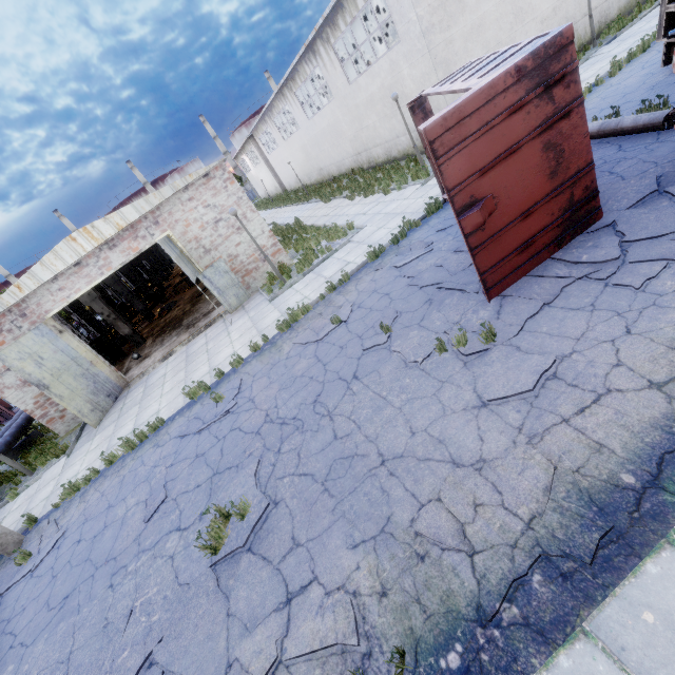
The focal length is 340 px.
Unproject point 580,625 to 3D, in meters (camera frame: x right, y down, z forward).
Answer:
(1.90, 2.26, 2.64)

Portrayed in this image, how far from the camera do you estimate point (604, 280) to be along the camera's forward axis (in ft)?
16.8

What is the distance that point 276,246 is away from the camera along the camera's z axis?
611 inches

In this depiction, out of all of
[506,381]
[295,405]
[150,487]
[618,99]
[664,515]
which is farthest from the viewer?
[618,99]

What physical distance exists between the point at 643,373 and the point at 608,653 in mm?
2754

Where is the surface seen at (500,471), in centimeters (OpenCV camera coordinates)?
(184, 152, 382)

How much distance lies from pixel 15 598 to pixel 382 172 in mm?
21228

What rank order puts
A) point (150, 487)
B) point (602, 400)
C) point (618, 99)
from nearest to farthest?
point (602, 400), point (150, 487), point (618, 99)

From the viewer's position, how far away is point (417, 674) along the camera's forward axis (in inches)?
115

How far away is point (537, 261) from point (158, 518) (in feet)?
28.2

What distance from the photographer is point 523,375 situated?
454 cm

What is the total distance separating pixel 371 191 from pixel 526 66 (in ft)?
43.9

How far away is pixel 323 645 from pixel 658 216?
25.2 feet

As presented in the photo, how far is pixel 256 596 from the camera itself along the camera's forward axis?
13.9 ft

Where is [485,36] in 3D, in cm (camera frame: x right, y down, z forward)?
(660, -1341, 1503)

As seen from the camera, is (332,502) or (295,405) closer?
(332,502)

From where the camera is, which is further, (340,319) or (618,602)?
(340,319)

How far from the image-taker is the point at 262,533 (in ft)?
16.3

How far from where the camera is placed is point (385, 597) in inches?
138

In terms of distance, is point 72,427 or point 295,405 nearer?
point 295,405

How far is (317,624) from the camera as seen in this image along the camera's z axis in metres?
3.61

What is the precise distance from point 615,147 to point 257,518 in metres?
11.0

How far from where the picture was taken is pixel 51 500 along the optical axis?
998 cm
